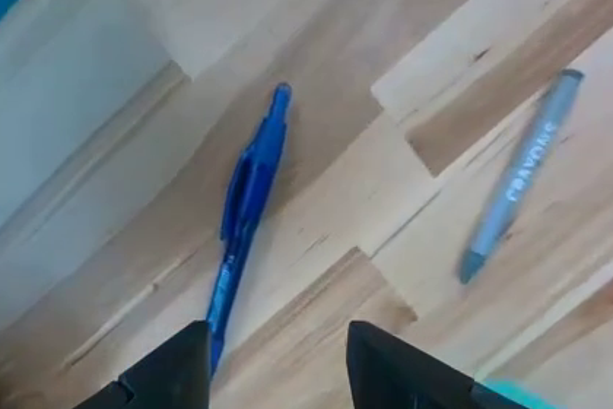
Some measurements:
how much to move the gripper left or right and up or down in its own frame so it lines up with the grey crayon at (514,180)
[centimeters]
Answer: 10 cm right, then 2 cm up
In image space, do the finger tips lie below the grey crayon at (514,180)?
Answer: yes
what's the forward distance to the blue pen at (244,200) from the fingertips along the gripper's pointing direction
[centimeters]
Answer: 8 cm
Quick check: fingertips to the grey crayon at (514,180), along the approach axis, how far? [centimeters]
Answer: 9 cm
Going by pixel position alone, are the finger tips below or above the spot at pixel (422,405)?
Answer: above
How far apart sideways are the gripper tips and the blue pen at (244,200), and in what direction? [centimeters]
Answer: 1 cm left
